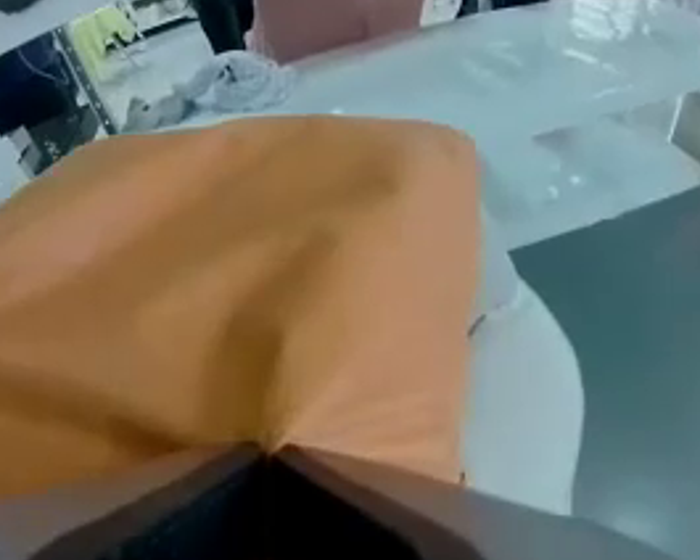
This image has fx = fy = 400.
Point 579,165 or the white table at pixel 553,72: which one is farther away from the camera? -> Point 579,165.
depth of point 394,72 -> Roughly 35.5 in.
